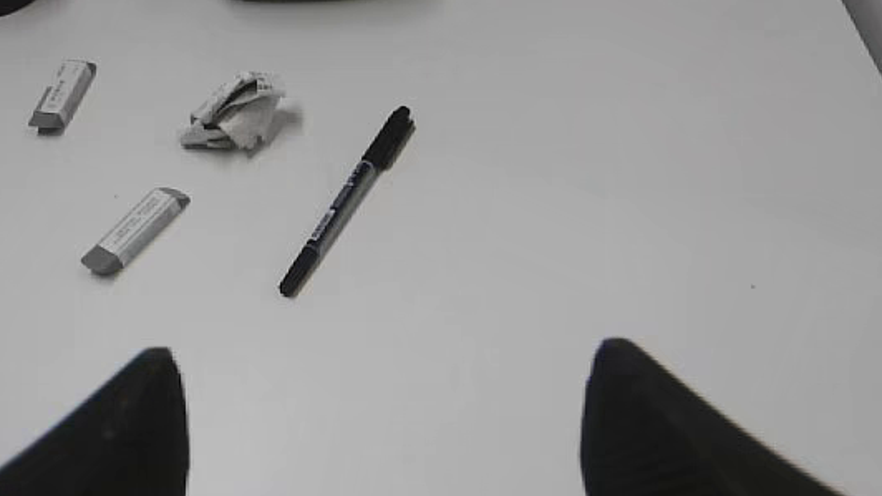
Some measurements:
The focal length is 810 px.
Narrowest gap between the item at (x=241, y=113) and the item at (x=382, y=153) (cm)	5.5 cm
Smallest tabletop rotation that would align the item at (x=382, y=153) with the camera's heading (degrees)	25°
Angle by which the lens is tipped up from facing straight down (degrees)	36°
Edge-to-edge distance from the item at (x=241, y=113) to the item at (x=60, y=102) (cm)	7.1 cm
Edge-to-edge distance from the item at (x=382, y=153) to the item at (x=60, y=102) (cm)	17.3 cm
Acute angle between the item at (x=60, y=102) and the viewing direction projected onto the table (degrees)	8°
